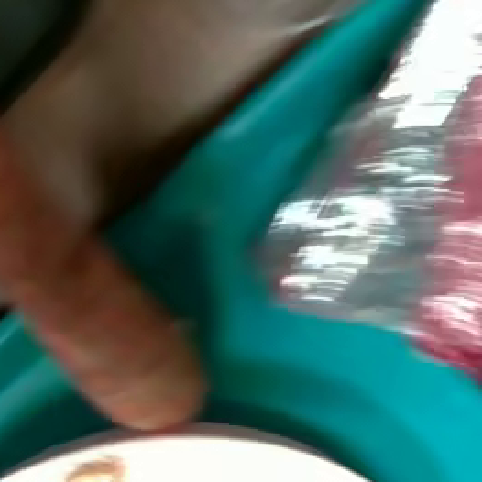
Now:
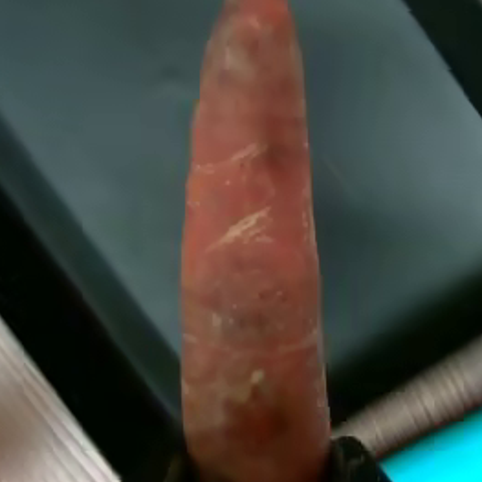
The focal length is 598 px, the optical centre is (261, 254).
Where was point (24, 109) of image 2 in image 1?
out of view
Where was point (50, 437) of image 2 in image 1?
out of view
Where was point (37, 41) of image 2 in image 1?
out of view
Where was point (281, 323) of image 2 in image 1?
moved
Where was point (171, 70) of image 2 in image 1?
out of view
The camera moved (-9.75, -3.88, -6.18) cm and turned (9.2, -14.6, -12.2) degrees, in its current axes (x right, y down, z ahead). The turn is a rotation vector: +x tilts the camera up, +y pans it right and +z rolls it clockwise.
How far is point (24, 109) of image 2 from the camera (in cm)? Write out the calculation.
Match in image 1: out of view, so can't triangulate
Depth ≈ 23.5 cm
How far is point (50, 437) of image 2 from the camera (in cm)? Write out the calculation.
Match in image 1: out of view, so can't triangulate
Depth ≈ 25.6 cm
